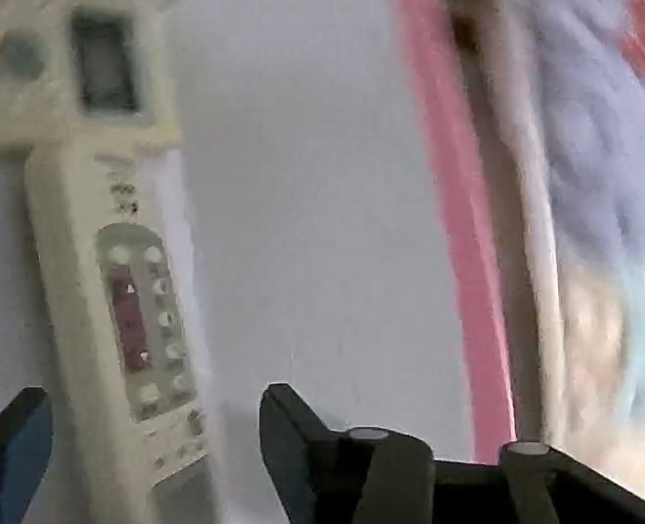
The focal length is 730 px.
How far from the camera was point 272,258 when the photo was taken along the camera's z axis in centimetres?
21.7

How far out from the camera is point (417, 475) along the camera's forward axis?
88 millimetres

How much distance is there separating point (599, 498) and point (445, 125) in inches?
4.39

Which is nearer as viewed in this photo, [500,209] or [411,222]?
[411,222]

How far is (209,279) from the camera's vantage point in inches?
9.19

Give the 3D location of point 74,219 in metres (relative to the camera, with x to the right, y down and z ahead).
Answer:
(-0.067, -0.012, 0.190)

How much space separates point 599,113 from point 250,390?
138mm

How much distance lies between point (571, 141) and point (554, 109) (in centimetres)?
1.1

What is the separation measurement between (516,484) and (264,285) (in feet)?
0.47

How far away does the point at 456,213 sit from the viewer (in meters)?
0.18

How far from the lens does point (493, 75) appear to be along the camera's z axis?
0.763ft

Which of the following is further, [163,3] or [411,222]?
[163,3]

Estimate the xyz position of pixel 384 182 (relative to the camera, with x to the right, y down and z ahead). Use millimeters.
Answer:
(16, -20, 189)

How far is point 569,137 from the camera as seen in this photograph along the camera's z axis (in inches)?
8.39

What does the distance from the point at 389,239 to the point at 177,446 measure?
0.08m

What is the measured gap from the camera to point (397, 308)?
0.624 ft

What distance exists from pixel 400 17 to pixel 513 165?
0.288ft

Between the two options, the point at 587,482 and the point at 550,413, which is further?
the point at 550,413

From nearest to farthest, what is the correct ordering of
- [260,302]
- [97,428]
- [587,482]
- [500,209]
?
[587,482], [97,428], [260,302], [500,209]

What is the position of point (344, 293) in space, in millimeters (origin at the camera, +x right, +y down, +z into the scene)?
(6, 9, 201)

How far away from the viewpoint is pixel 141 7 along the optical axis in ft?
0.73

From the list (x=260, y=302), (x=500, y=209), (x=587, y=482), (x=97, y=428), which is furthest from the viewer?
(x=500, y=209)

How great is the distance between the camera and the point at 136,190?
0.21 metres
